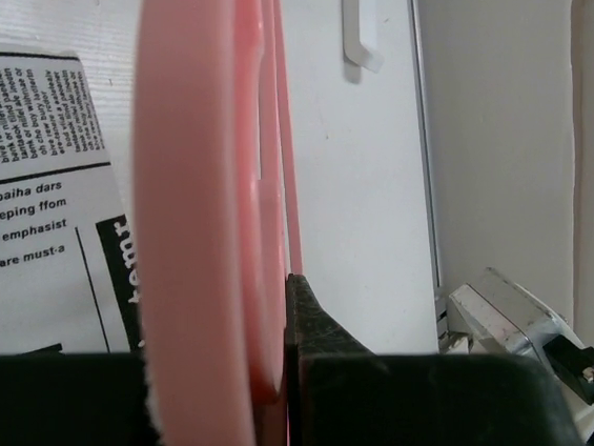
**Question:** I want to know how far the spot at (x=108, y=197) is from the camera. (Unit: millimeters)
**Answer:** I'd estimate 203 mm.

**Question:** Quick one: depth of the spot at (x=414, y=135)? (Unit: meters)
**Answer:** It's about 0.497 m away.

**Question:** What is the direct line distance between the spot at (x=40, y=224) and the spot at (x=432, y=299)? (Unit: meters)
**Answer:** ~0.467 m

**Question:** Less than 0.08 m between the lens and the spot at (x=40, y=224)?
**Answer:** no

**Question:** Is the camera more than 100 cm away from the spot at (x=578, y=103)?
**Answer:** no

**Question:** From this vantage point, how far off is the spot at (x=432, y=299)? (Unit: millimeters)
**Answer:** Roughly 532 mm from the viewpoint.

